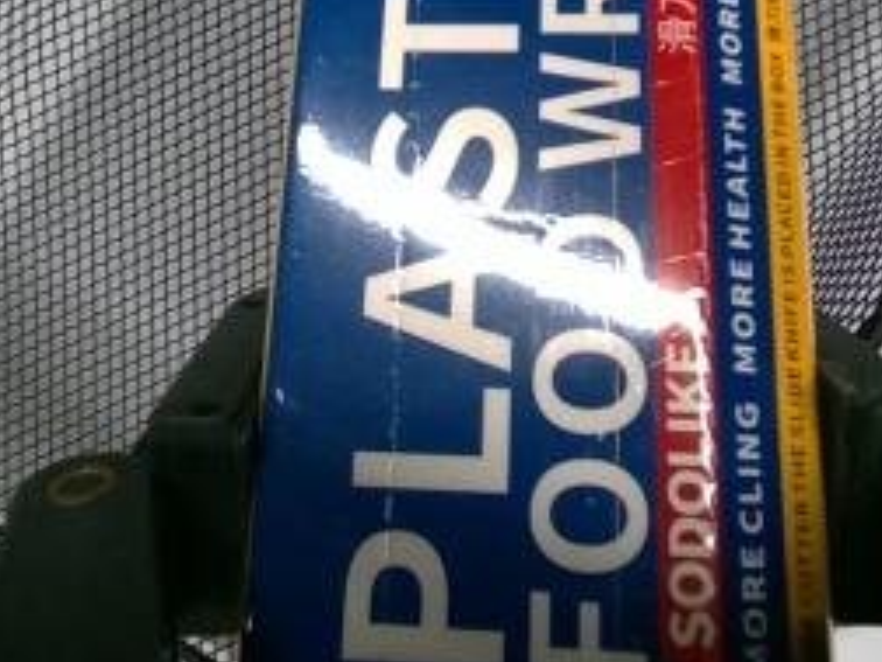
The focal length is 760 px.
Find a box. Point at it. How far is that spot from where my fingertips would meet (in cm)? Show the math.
Where the fingertips would meet: pixel (506, 320), depth ≈ 11.2 cm
Box: pixel (544, 502), depth ≈ 6.6 cm
Forward = object depth - fingertip depth = 6.6 - 11.2 = -4.6 cm
Right of the fingertips ≈ 0.0 cm
Down from the fingertips ≈ 1.3 cm
Total distance = sqrt(forward^2 + right^2 + down^2) = sqrt((-4.6)^2 + 0.0^2 + 1.3^2) = 4.8 cm
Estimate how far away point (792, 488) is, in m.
0.066
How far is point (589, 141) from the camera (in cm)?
7.4
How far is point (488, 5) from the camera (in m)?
0.079
